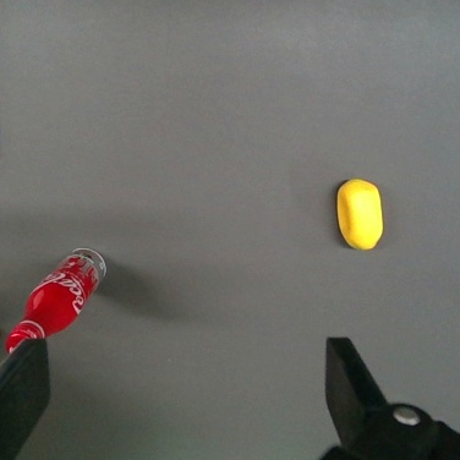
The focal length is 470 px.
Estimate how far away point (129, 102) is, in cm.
54.9
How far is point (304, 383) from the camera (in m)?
0.622
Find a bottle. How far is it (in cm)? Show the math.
Location: (54, 304)
Edge pixels: (36, 287), (72, 320)
Size in pixels = sqrt((72 - 36)^2 + (320 - 287)^2) = 49 px
True size ≈ 5.0 cm
Distance from the camera = focal length * true size / size in pixels = 470 * 5.0 / 49 = 48.0 cm
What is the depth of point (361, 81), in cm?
53.8
